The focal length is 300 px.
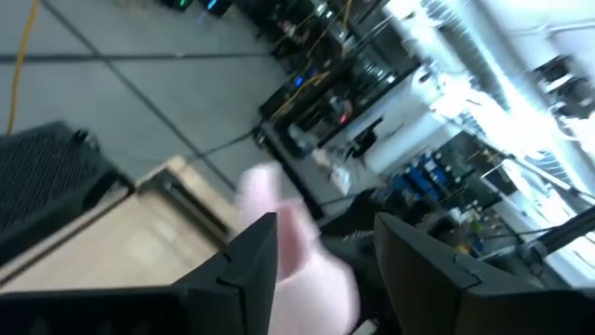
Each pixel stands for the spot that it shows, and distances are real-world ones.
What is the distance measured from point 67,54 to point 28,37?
21.7 cm

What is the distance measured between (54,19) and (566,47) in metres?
4.72

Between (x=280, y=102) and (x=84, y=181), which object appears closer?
(x=84, y=181)

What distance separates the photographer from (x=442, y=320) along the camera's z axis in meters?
0.07

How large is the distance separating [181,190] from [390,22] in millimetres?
4572

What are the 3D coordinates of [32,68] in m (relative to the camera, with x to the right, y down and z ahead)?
(-1.613, -0.614, 1.794)

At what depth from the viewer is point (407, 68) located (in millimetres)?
4591

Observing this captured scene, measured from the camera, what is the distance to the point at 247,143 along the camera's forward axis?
3317 mm

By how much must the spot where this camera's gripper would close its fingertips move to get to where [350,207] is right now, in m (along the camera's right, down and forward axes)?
(0.097, 0.061, 0.536)

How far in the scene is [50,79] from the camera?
1.85 meters

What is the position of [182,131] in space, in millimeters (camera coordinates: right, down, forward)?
(-1001, -331, 2564)

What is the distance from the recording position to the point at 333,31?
440.2 cm

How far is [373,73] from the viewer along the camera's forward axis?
4530 mm

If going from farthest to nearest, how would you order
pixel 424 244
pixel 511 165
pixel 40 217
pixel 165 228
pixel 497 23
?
pixel 511 165
pixel 497 23
pixel 40 217
pixel 165 228
pixel 424 244

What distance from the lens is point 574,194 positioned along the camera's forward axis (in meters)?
3.83

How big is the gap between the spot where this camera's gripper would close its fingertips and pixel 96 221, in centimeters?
41.3

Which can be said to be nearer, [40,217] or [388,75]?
[40,217]

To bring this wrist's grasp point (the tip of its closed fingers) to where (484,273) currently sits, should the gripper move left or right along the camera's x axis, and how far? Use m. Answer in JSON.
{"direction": "right", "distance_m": 0.029}

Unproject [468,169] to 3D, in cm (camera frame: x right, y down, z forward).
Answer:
(260.4, -1.1, 463.6)

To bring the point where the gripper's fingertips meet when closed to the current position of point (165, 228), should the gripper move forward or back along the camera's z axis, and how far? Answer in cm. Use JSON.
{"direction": "forward", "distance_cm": 37.9}

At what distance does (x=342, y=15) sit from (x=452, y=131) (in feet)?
8.02

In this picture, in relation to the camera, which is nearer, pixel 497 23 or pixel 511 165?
pixel 497 23

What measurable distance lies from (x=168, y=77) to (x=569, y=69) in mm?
4234

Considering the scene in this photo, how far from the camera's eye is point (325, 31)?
4.44 meters

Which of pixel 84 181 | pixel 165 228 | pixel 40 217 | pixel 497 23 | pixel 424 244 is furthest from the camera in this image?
pixel 497 23

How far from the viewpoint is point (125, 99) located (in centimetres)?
227.5

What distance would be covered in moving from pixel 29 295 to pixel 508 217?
17.851 ft
